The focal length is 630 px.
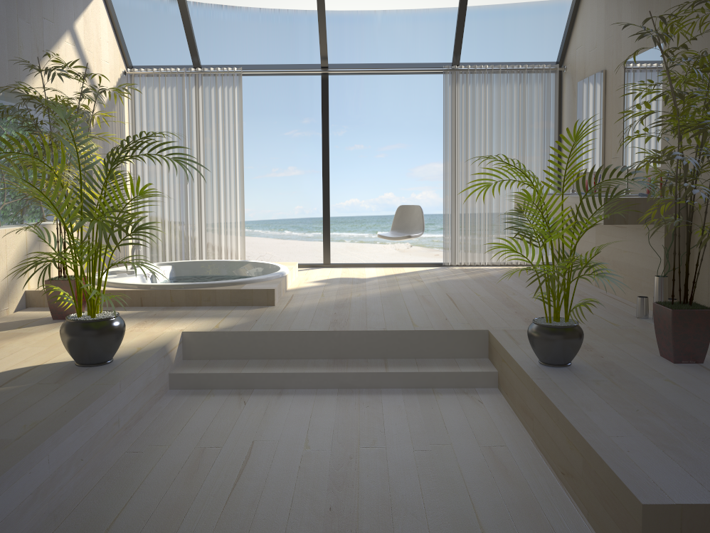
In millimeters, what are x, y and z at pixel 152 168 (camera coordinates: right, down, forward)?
(-2125, -1031, 6568)

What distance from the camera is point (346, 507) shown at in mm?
2262

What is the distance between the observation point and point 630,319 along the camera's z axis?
4.05m

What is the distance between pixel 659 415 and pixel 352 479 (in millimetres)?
1177

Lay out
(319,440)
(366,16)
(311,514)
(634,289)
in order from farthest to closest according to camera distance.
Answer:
1. (366,16)
2. (634,289)
3. (319,440)
4. (311,514)

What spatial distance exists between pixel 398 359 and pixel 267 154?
1342 centimetres

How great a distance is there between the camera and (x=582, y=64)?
5878 millimetres

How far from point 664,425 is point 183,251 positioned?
209 inches

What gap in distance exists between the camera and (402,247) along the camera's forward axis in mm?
17006

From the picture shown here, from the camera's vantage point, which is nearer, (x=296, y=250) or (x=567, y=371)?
(x=567, y=371)

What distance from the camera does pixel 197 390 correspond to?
11.7 feet

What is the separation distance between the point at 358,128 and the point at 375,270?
10.8 meters

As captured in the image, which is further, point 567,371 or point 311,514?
point 567,371

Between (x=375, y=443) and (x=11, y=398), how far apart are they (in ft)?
5.02

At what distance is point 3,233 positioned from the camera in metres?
4.31

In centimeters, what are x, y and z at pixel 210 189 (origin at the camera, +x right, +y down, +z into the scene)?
(-152, -81, 661)

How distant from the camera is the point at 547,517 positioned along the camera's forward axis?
2.18m

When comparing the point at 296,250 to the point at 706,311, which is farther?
the point at 296,250

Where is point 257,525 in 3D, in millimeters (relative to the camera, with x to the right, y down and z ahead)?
(-325, 858, 2153)

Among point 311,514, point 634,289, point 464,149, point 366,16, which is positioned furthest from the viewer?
point 366,16

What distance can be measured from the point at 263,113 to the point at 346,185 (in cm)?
288

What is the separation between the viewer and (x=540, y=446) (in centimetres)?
271

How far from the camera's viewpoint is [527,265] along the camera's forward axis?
265 inches
